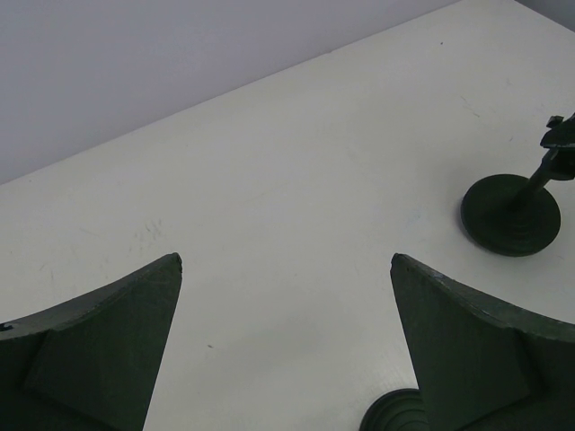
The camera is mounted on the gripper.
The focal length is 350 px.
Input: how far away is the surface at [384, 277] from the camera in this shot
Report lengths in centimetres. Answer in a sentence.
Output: The depth of the surface at [384, 277] is 43.6 cm.
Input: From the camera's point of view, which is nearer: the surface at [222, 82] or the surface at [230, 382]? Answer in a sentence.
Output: Comparing how far the surface at [222, 82] and the surface at [230, 382] are from the camera, the nearer is the surface at [230, 382].
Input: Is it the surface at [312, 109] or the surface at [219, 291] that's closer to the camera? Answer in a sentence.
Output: In the depth comparison of the surface at [312, 109] and the surface at [219, 291], the closer one is the surface at [219, 291].
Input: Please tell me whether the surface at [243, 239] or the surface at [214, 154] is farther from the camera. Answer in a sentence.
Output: Comparing the surface at [243, 239] with the surface at [214, 154], the object at greater depth is the surface at [214, 154].
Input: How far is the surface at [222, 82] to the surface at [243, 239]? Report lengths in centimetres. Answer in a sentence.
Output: Going straight from the surface at [222, 82] to the surface at [243, 239] covers 32.4 cm.
